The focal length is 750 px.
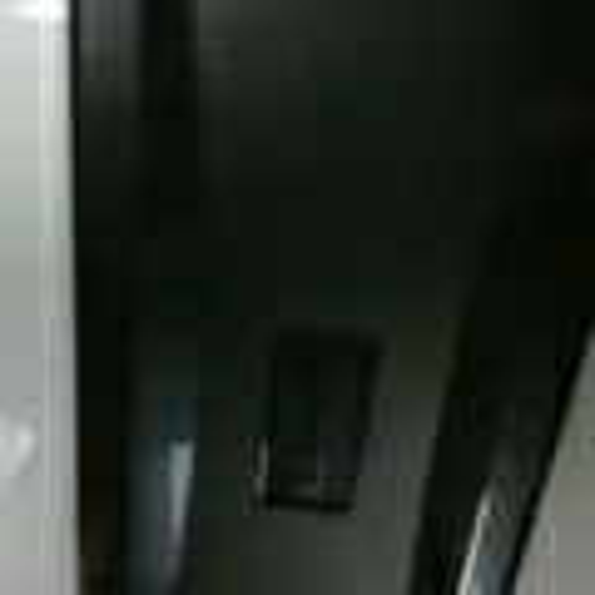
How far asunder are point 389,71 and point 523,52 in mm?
11

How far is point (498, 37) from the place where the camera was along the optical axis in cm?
6.2

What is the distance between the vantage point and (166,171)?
2.69 inches

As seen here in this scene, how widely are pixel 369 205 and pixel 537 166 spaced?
0.049 feet

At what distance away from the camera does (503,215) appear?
67 mm

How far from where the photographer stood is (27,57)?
0.220 ft

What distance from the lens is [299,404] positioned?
77mm

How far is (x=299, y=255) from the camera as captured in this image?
0.230 ft

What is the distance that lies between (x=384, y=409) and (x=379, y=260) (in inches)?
0.63

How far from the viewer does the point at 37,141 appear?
0.070 metres

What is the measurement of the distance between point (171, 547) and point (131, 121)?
0.152 ft

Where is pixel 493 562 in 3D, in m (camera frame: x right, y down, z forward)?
(0.018, 0.026, 0.081)

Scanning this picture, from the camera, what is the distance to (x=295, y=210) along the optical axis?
0.068m

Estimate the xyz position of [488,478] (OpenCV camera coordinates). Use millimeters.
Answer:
(16, 15, 72)

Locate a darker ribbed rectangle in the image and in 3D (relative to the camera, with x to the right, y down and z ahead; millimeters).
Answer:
(319,418), at (0, 10, 77)
